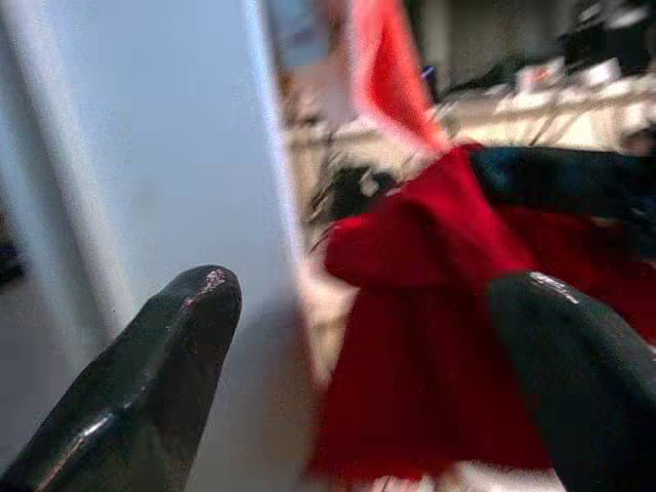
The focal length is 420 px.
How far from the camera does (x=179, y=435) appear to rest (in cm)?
6.9

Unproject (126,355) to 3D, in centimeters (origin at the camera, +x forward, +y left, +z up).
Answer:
(6.4, 3.1, -1.7)

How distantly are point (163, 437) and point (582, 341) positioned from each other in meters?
0.071

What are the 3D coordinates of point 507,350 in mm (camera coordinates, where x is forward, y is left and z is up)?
(94, -40, -24)

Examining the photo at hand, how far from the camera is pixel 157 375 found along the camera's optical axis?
2.44 inches

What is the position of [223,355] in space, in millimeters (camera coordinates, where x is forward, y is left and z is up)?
(93, 24, -24)

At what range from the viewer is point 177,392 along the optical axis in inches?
2.67

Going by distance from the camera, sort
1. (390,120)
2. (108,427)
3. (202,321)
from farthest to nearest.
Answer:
1. (390,120)
2. (202,321)
3. (108,427)

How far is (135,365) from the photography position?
62mm

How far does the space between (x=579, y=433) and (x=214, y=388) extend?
0.224 ft

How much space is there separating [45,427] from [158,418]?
0.014 metres

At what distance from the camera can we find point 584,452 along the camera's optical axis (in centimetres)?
6.9

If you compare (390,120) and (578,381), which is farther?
(390,120)

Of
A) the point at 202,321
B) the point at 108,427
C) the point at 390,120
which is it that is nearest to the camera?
the point at 108,427

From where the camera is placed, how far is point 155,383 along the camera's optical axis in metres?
0.061

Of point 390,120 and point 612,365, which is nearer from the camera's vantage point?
point 612,365

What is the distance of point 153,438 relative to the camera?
6.2cm

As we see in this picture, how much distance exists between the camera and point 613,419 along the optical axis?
0.207ft

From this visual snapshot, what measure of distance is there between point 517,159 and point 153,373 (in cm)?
17.8

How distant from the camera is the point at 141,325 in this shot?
7.0cm

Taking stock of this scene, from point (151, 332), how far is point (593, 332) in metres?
0.074

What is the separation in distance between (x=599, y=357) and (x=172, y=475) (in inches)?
2.83

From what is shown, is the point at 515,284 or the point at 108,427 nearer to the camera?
the point at 108,427
